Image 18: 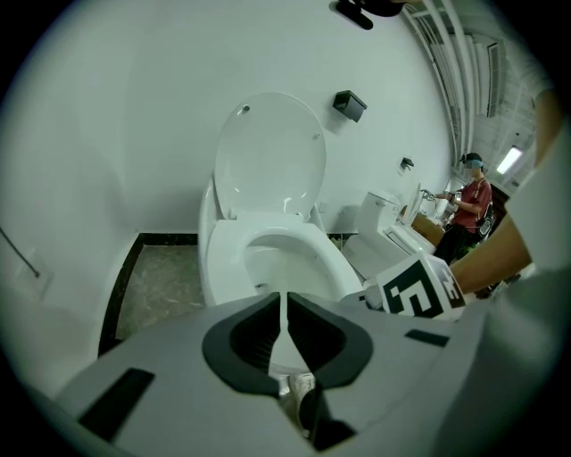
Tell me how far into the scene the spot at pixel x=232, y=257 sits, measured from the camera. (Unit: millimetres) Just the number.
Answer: 274
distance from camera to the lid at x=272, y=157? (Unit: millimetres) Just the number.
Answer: 397
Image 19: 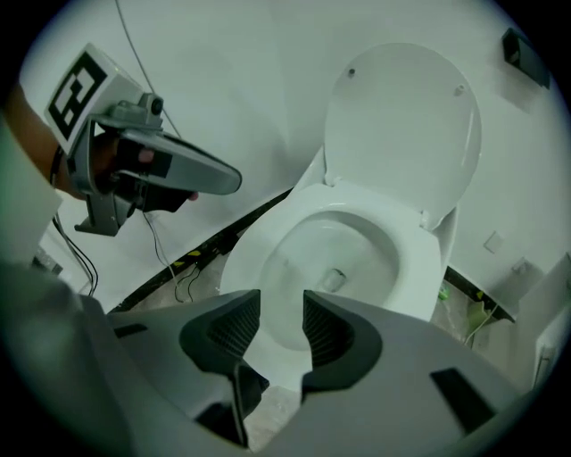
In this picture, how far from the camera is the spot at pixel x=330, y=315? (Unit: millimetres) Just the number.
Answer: 64
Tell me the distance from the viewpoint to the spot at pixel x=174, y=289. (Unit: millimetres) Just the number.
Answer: 623
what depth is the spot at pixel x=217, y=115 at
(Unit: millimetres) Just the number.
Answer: 503
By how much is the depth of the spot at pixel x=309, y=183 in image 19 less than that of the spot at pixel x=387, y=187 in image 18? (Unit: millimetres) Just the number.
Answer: 879
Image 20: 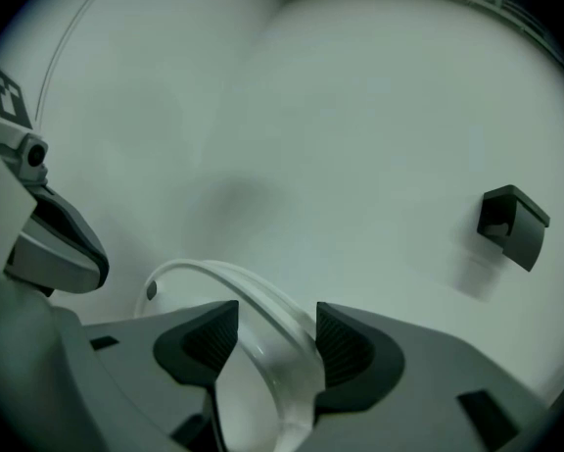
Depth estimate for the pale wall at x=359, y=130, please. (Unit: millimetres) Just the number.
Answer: 324
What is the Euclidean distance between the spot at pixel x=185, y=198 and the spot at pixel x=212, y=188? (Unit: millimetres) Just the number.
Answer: 103
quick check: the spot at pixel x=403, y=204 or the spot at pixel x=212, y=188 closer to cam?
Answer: spot at pixel x=403, y=204
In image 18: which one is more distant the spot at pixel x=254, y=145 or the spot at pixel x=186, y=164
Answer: spot at pixel x=186, y=164
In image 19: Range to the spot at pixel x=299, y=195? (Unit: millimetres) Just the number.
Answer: 351
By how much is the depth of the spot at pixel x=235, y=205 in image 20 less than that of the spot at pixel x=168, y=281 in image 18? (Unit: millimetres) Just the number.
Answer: 177
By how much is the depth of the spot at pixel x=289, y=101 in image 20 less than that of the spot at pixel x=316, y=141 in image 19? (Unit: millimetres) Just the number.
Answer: 341
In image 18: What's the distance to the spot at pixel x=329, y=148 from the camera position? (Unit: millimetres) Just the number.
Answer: 780
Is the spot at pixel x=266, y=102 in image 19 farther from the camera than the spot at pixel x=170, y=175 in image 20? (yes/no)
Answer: Yes
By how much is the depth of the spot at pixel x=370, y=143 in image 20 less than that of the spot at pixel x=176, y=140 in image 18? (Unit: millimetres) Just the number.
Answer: 147
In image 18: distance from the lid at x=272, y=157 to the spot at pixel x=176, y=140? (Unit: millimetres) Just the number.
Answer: 498
